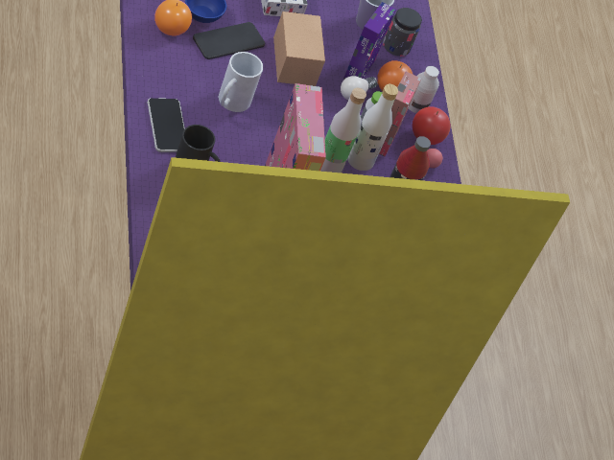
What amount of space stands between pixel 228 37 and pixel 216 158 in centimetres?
42.8

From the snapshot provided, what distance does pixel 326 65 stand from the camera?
157.53 inches

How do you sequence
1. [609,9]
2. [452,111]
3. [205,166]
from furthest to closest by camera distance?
1. [609,9]
2. [452,111]
3. [205,166]

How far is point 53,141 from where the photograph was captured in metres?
4.867

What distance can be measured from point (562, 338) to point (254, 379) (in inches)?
56.30

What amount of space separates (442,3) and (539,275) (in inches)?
41.21

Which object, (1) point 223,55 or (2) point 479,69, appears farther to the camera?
(2) point 479,69

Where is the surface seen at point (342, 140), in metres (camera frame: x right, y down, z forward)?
(0.075, -0.187, 3.718)

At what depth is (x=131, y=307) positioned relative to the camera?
11.386ft

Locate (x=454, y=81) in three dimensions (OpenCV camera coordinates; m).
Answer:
(0.445, -0.448, 5.400)

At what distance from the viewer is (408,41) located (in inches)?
158.83

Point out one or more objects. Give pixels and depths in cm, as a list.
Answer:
- phone (228,40): 396.0 cm
- mug (240,81): 377.4 cm

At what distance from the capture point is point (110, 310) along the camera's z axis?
4.577m

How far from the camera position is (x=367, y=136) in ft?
12.318

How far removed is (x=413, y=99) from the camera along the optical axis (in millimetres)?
3956

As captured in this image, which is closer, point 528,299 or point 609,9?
point 528,299

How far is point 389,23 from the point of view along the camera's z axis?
3.942 metres

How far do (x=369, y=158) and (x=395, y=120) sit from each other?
9.9cm
